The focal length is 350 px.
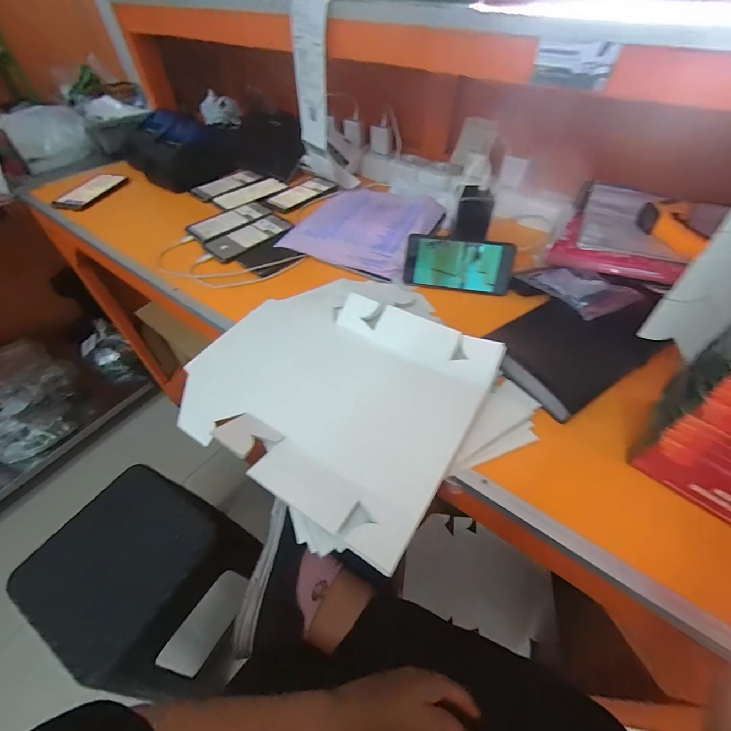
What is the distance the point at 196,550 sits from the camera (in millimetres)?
645

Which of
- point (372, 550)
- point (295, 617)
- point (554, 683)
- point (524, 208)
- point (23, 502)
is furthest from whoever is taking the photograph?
point (23, 502)

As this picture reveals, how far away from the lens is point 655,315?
0.38m

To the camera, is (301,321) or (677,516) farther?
(301,321)

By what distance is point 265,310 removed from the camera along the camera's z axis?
1.650 ft

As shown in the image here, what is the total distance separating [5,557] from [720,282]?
1897 mm

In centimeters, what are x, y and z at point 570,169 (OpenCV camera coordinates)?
(36.1, -34.7, 61.0)

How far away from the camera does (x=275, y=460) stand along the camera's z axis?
37.1 centimetres

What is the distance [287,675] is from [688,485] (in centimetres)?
45.6

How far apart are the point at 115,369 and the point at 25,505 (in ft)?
1.77

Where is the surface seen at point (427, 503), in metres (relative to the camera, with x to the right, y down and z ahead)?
(0.058, 0.130, 0.328)

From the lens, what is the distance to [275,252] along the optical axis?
62.6 cm

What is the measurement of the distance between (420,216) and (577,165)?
278mm

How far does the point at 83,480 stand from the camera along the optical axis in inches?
52.29

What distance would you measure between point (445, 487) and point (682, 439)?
0.21 m

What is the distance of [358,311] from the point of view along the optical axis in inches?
19.13

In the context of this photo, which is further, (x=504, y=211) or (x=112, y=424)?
(x=112, y=424)

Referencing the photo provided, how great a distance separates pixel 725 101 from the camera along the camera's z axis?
49.0cm

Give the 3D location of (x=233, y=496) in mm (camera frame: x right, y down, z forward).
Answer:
(-450, 445, 1179)

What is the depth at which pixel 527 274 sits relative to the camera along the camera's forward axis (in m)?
0.55

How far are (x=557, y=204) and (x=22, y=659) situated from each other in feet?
6.65

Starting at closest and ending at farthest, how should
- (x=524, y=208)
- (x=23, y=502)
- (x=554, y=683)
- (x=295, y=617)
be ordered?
(x=295, y=617) → (x=554, y=683) → (x=524, y=208) → (x=23, y=502)
